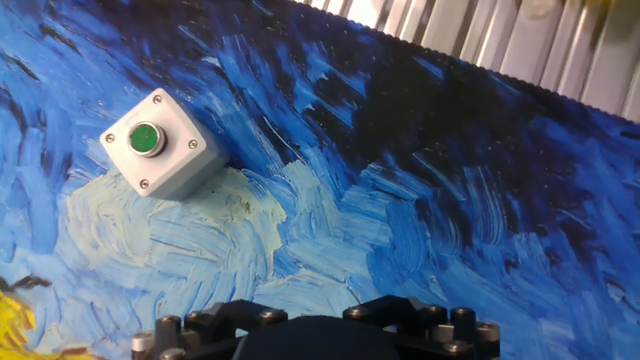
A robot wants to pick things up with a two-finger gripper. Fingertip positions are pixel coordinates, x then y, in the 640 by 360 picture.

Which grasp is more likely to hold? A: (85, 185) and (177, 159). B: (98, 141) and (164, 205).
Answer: B

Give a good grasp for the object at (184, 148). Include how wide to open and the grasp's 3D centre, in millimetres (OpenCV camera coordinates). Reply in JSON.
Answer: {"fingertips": [[122, 177], [201, 113]], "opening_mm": 90, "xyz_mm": [-143, -27, 401]}

